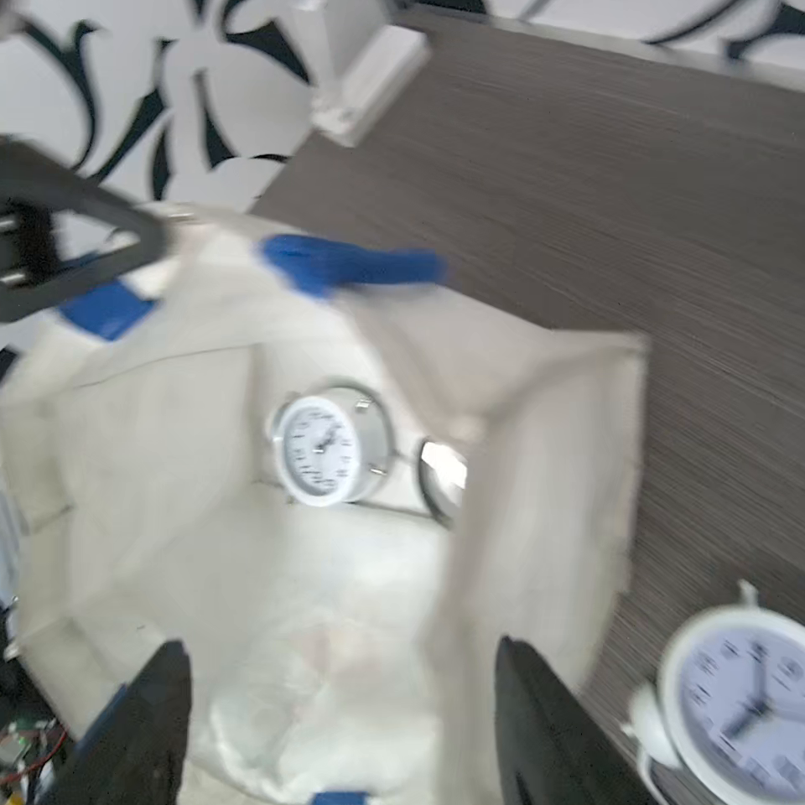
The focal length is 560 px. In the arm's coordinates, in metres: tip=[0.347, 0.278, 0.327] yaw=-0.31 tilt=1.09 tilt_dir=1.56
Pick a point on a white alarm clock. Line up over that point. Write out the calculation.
White alarm clock: at (759, 713)
Where the gripper would land: (627, 700)
Error right in the image ≈ 0.063 m
Error up in the image ≈ -0.005 m
Image right, in the arm's axes = (cos(yaw), sin(yaw)) = (cos(-0.31), sin(-0.31)) = (0.952, -0.305)
Image up, in the arm's axes = (-sin(yaw), cos(yaw)) = (0.305, 0.952)
Move = error right × image right + error up × image up = 0.063 × (0.952, -0.305) + (-0.005) × (0.305, 0.952) = (0.058, -0.024) m
Goal = tip + move = (0.347, 0.278) + (0.058, -0.024) = (0.405, 0.254) m
Distance to move = √(0.058² + (-0.024)²) = 0.063 m
Lined up before moving (within 0.02 m)? 0.063 ≥ 0.02, so no
